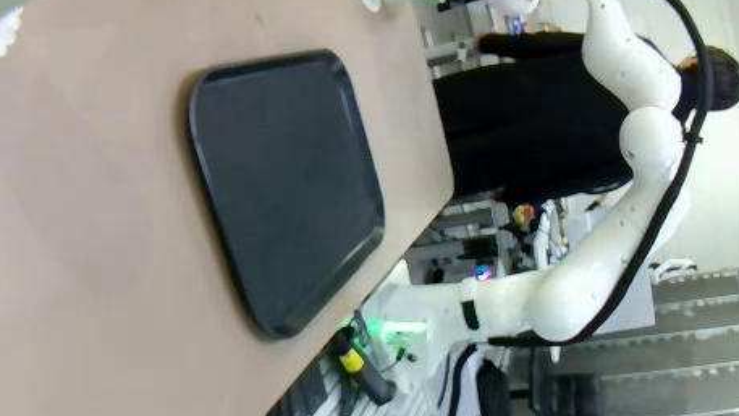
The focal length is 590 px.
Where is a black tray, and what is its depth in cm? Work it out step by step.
Location: (277, 135)
Edges: (256, 62), (324, 305)
Apparent size = √((324 − 256)² + (305 − 62)²) = 252 px
Actual size ≈ 26.5 cm
Depth = focal length × actual size ÷ apparent size = 590 × 26.5 ÷ 252 = 62.0 cm
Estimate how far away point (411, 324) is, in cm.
107.5
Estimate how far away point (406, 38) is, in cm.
102.4
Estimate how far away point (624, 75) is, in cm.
101.0
